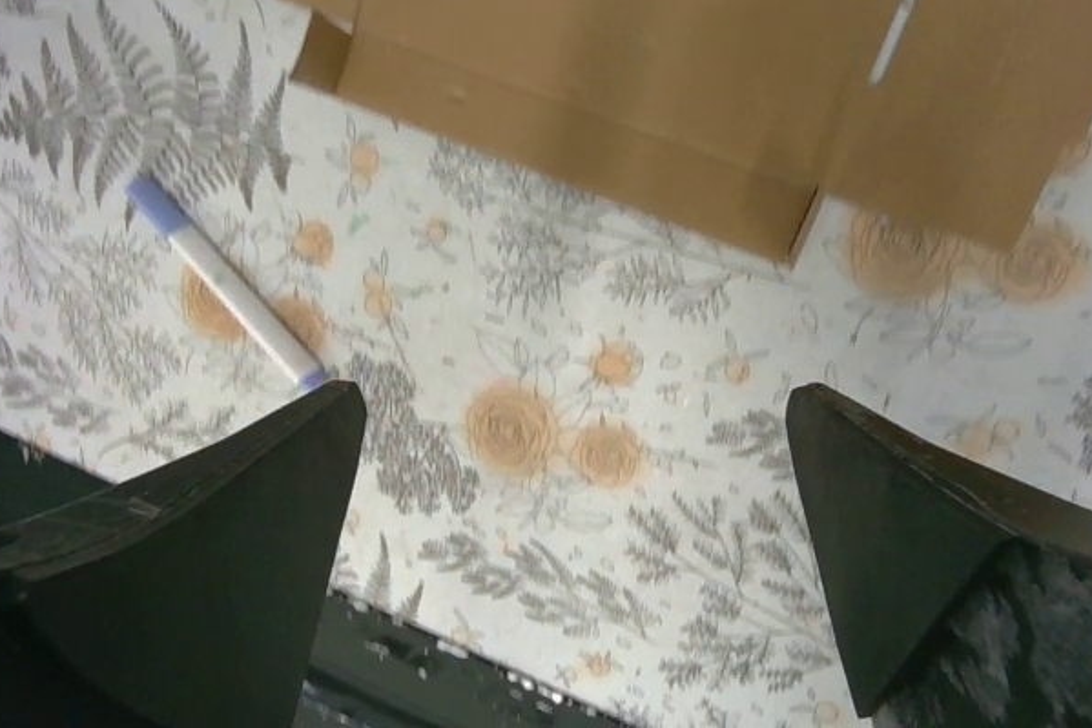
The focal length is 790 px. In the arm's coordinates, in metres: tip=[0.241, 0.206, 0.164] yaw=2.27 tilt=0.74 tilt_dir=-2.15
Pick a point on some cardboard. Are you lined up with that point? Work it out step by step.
Cardboard: pixel (611, 11)
Where the gripper would land, going straight down: (686, 275)
Gap right in the image ~ -0.029 m
Gap up in the image ~ 0.098 m
Image right, in the arm's axes = (cos(yaw), sin(yaw)) = (cos(2.27), sin(2.27)) = (-0.644, 0.765)
Image up, in the arm's axes = (-sin(yaw), cos(yaw)) = (-0.765, -0.644)
Move = gap right * image right + gap up * image up = -0.029 * (-0.644, 0.765) + 0.098 * (-0.765, -0.644) = (-0.056, -0.085) m
Goal = tip + move = (0.241, 0.206) + (-0.056, -0.085) = (0.185, 0.121) m
Length of the move = sqrt((-0.056)**2 + (-0.085)**2) = 0.102 m
Lined up (within 0.02 m)? 0.102 >= 0.02, so no
